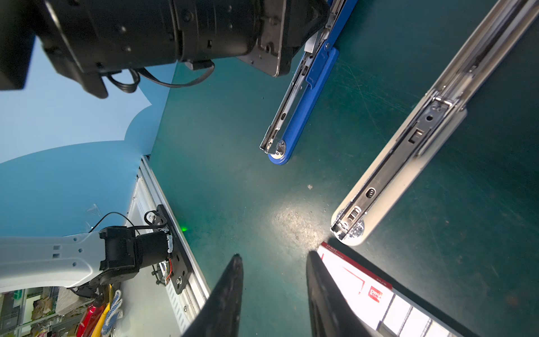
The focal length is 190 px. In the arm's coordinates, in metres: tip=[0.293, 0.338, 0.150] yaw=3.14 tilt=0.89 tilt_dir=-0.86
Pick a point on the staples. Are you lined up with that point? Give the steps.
Staples: pixel (403, 313)
Spot straight below the gripper: (341, 227)
Error right in the picture ~ 0.039 m
Error up in the picture ~ -0.067 m
Picture right, in the arm's axes = (cos(yaw), sin(yaw)) = (cos(3.14), sin(3.14)) = (-1.000, 0.002)
Picture up, in the arm's axes = (-sin(yaw), cos(yaw)) = (-0.002, -1.000)
Move = error right * picture right + error up * picture up = 0.039 * (-1.000, 0.002) + (-0.067) * (-0.002, -1.000) = (-0.039, 0.067) m
Target = tip + move = (0.293, 0.338) + (-0.039, 0.067) = (0.254, 0.405) m
Distance to move = sqrt((-0.039)**2 + 0.067**2) = 0.078 m
Lined up (within 0.02 m)? 0.078 >= 0.02, so no
